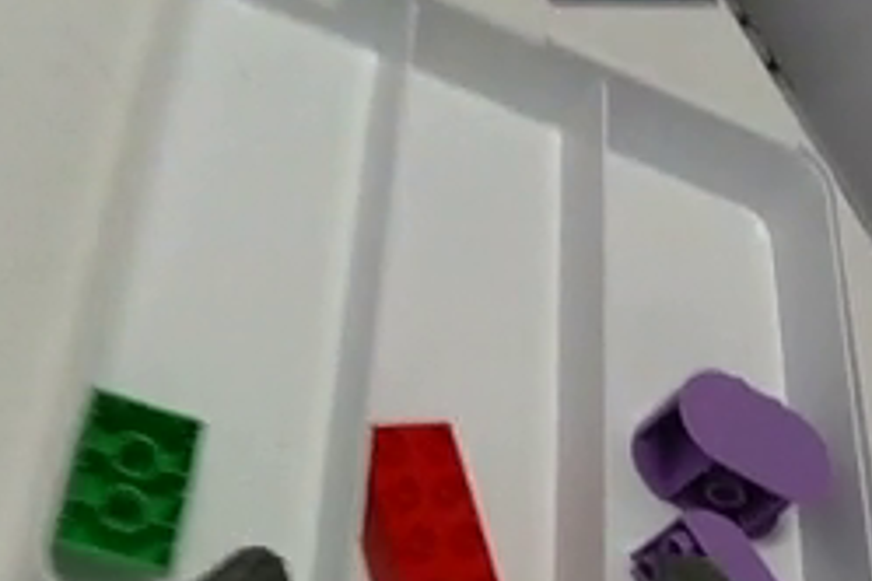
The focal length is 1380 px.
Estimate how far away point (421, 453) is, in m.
0.41
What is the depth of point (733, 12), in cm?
71.5
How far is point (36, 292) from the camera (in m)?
0.40
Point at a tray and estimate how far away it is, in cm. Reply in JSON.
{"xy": [393, 208], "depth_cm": 44.6}
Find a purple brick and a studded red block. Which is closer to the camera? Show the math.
Purple brick: pixel (723, 449), depth ~ 45.8 cm
Studded red block: pixel (425, 540), depth ~ 39.7 cm
Depths: 39.7 < 45.8
Closer: studded red block
